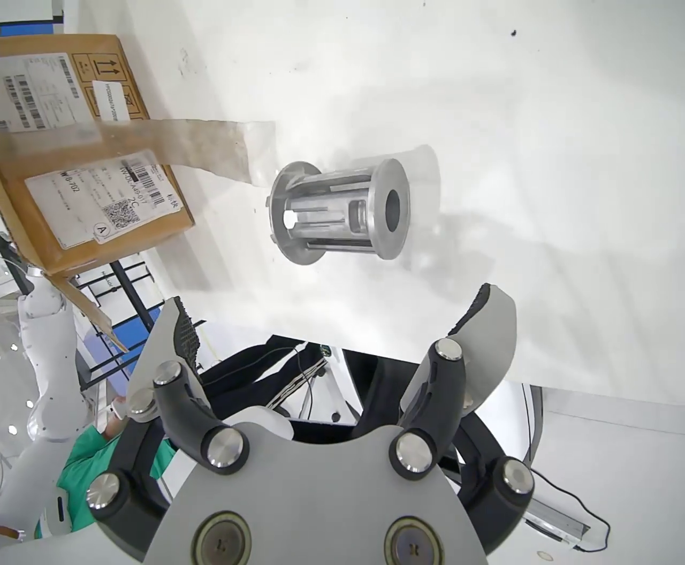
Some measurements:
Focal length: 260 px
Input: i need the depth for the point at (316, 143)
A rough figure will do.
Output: 16 cm
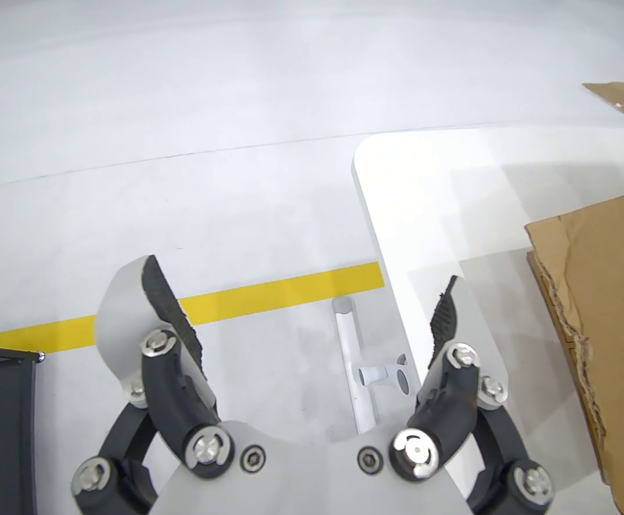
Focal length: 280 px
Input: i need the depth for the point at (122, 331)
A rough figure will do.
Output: 8 cm
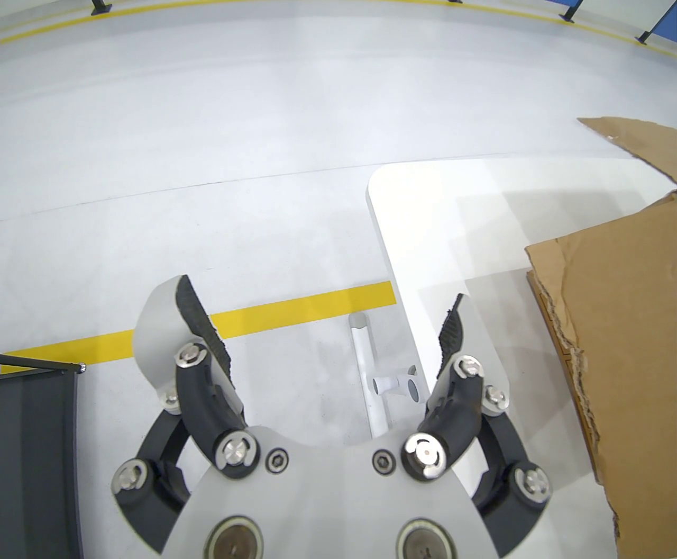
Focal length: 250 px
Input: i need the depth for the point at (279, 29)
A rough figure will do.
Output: 159 cm
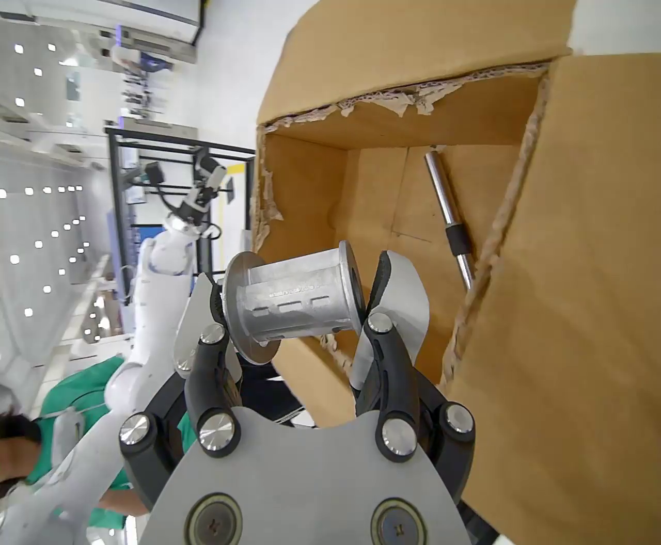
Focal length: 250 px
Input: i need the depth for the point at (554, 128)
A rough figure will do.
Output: 9 cm
